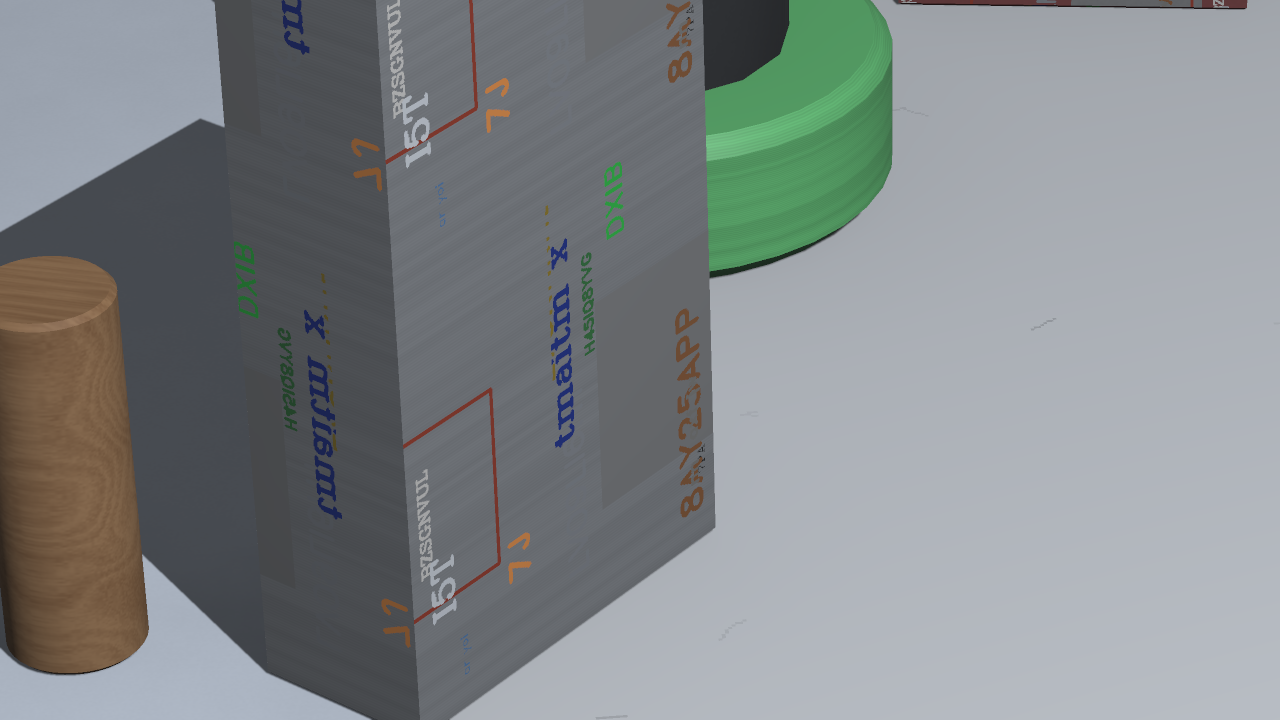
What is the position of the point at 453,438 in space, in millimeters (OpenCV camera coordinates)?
(-34, 14, 923)

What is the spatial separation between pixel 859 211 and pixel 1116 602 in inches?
6.16

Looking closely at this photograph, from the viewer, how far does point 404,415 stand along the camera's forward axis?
0.908 metres

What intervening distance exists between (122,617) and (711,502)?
121 mm

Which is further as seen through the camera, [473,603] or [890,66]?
[890,66]

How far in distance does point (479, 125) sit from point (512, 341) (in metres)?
0.048

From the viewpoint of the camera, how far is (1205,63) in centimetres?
117.3

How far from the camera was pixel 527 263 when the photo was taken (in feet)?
3.034

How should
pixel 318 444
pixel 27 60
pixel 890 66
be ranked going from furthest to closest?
pixel 27 60 > pixel 890 66 > pixel 318 444

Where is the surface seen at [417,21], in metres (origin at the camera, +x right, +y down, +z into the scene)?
(-0.039, -0.059, 0.876)

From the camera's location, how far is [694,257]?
96.9cm

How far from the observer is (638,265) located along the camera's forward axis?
0.954 metres

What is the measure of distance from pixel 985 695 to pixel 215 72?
31.1 cm

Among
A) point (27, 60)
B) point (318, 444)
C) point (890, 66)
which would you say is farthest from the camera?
point (27, 60)

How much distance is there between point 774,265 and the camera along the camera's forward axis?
109.7 centimetres

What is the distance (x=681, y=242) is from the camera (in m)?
0.963

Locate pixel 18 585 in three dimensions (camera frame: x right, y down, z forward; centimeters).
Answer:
(-11.8, 4.3, 95.9)

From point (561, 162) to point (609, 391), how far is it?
0.056 metres

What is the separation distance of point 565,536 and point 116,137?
0.236m

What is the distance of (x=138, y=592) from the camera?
96.7cm

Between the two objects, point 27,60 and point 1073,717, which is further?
point 27,60

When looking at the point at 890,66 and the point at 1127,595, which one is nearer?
the point at 1127,595

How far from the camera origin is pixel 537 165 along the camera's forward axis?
0.918m
